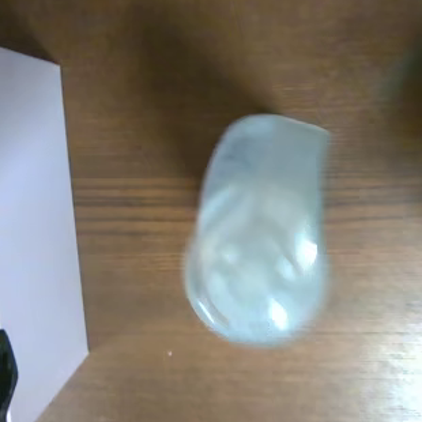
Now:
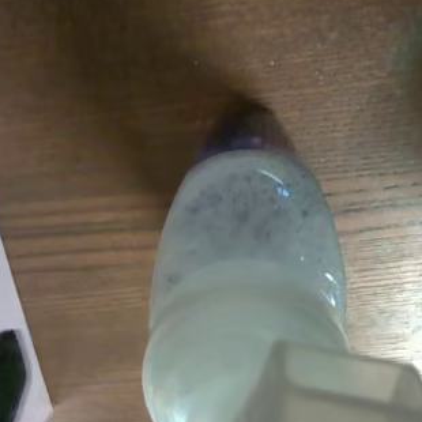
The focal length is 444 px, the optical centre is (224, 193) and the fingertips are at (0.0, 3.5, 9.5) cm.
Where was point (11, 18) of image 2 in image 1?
[109, 44]
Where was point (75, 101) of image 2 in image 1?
[144, 106]
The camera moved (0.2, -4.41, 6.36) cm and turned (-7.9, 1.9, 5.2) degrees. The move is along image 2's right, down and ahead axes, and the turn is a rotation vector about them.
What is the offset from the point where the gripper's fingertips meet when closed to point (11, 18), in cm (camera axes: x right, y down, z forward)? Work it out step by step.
Match in image 1: (109, 44)
Lens distortion: small
Corrected for the turn = (109, 44) rotated by (7.9, -1.9, -5.2) degrees = (69, -17)
Shift in x = 69 - 11 = 58 px
Pixels from centre = 69 - 224 = -155 px
Depth = (focal length * move right - pixels from centre * move ahead) / shift = (444 * 0.2 - (-155) * 6.36) / 58 = (88.8 - (-985.8)) / 58 = 1074.6 / 58 = 18.5 cm
Right of the camera = (x - centre x) * depth / focal length = (11 - 224) * 18.5 / 444 = -8.9 cm
Down from the camera = (y - centre y) * depth / focal length = (18 - 193) * 18.5 / 444 = -7.3 cm
From the fingertips = (right, down, depth) - fingertips = (-8.9, -7.3, 18.5) - (0.0, 3.5, 9.5) = (-8.9, -10.8, 9.0) cm
Would closing now pinch that exact spot? no
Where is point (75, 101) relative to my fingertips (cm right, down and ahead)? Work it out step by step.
Match in image 1: (144, 106)
Lens distortion: small
Corrected for the turn = (144, 106) rotated by (7.9, -1.9, -5.2) degrees = (115, 48)
Shift in y = 48 - 101 = -53 px
Pixels from centre = 48 - 193 = -145 px
Depth = (focal length * move down - pixels from centre * move ahead) / shift = (444 * (-4.41) - (-145) * 6.36) / (-53) = (-1958.04 - (-922.2)) / (-53) = -1035.84 / (-53) = 19.5 cm
Right of the camera = (x - centre x) * depth / focal length = (75 - 224) * 19.5 / 444 = -6.5 cm
Down from the camera = (y - centre y) * depth / focal length = (101 - 193) * 19.5 / 444 = -4.0 cm
From the fingertips = (right, down, depth) - fingertips = (-6.5, -4.0, 19.5) - (0.0, 3.5, 9.5) = (-6.5, -7.5, 10.0) cm
Would closing now pinch that exact spot? no
